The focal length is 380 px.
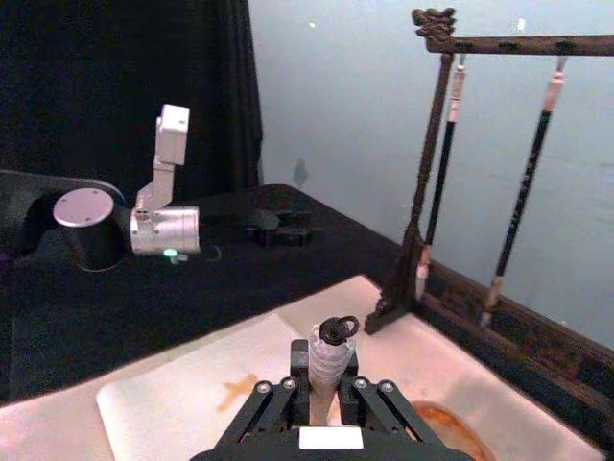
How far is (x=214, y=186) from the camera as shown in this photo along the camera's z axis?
3.494 feet

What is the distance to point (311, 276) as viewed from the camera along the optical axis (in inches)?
23.97

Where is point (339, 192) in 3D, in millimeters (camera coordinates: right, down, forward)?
(76, -84, 831)

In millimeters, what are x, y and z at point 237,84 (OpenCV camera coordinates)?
(-176, -381, 984)

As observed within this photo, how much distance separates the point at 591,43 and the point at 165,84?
85.3 cm

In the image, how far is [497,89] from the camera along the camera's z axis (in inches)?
19.28

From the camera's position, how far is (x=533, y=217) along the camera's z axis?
1.611ft

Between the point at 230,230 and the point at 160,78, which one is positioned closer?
the point at 230,230

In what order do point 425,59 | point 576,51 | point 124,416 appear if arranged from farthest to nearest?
point 425,59 > point 124,416 > point 576,51

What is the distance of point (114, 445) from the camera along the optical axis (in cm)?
34.3

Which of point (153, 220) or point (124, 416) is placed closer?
point (124, 416)

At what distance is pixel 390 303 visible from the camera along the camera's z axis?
49.1 centimetres

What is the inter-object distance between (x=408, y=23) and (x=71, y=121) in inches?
27.57

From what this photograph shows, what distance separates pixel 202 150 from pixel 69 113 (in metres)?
0.314

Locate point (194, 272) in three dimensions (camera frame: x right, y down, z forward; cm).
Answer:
(-18.0, 6.8, 61.7)

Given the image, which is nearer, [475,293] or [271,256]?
[475,293]

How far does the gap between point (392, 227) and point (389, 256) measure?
0.235ft

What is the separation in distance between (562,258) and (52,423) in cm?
60.2

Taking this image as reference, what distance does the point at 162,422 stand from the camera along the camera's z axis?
1.206 ft

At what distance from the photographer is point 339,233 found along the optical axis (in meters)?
0.746

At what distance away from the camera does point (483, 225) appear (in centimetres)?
55.4

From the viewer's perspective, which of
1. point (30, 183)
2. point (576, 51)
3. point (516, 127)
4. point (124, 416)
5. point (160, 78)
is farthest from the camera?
point (160, 78)

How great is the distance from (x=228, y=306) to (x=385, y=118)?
415 millimetres
